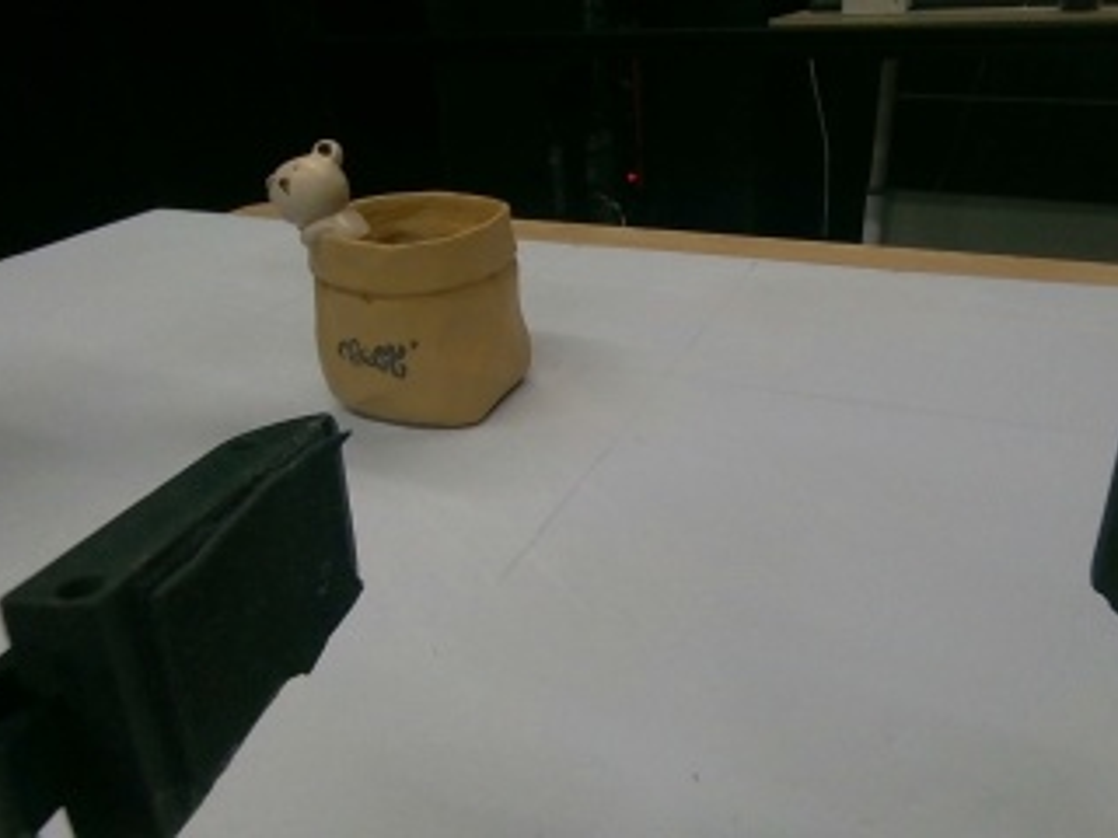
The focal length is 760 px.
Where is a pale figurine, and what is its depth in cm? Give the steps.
Location: (309, 183)
Opposite edges: (281, 209), (347, 186)
Size in pixels = sqrt((347 - 281)**2 + (209 - 186)**2) = 70 px
Actual size ~ 2.4 cm
Depth = focal length * actual size / size in pixels = 760 * 2.4 / 70 = 26.1 cm
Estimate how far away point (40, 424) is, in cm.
32.2
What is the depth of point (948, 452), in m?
0.273
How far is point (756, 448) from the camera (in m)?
0.280
